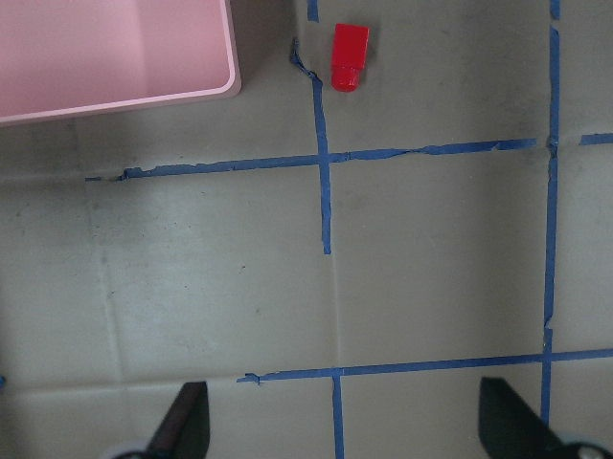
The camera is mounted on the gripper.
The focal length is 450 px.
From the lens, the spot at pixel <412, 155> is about 462mm away.
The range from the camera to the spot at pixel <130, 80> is 446mm.
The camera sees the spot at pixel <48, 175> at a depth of 466mm.
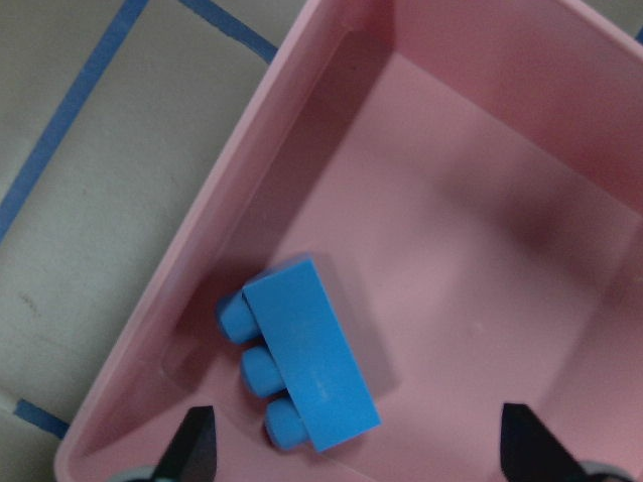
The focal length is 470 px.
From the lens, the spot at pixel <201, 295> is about 261mm away.
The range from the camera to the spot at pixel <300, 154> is 260mm.
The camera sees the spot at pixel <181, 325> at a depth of 262mm.
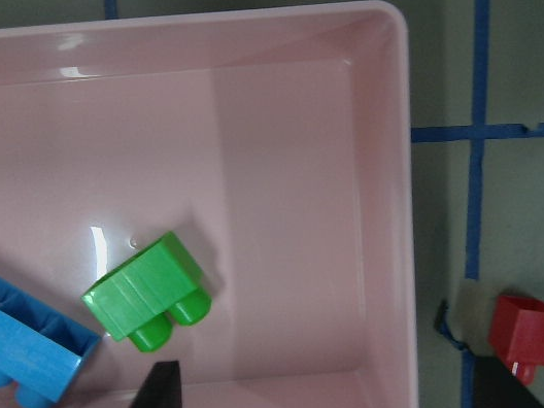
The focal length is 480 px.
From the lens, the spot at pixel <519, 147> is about 323mm away.
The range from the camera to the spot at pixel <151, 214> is 329mm.
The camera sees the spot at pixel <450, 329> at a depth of 344mm.
